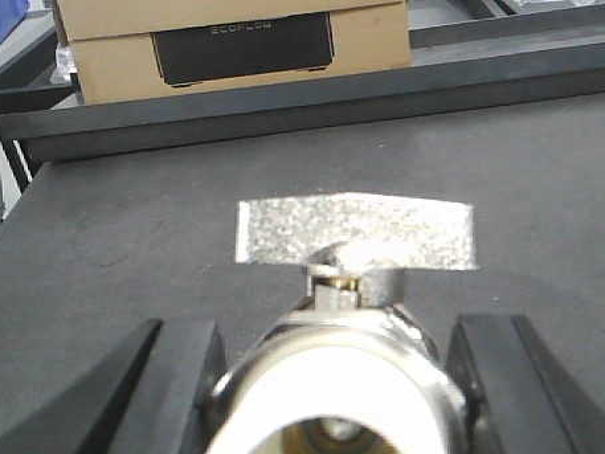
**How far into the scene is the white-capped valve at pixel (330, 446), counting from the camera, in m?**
0.106 meters

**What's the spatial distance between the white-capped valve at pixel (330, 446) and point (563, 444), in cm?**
3.8 centimeters

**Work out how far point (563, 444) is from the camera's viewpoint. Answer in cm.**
8.0 centimeters

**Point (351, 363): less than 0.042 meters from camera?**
no

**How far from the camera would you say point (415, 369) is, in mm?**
94 millimeters

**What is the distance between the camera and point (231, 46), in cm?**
87.4 centimeters

